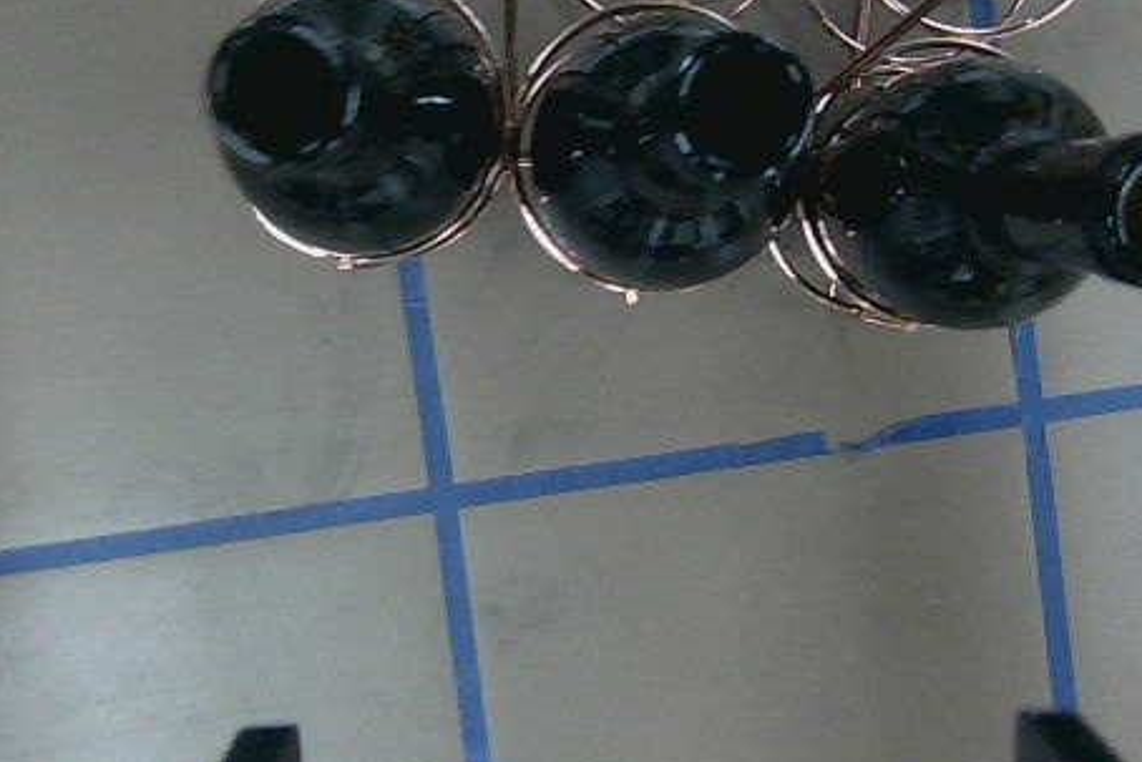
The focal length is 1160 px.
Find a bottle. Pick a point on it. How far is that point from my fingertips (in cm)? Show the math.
Where the fingertips would meet: pixel (651, 743), depth ≈ 16.0 cm
Bottle: pixel (969, 189), depth ≈ 27.8 cm
Ahead = object depth - fingertip depth = 27.8 - 16.0 = 11.8 cm
Right of the fingertips ≈ 8.4 cm
Down from the fingertips ≈ -8.8 cm
Straight-line distance = sqrt(ahead^2 + right^2 + down^2) = sqrt(11.8^2 + 8.4^2 + (-8.8)^2) = 16.9 cm
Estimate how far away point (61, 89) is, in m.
0.443
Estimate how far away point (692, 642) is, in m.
0.463
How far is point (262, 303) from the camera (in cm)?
45.0
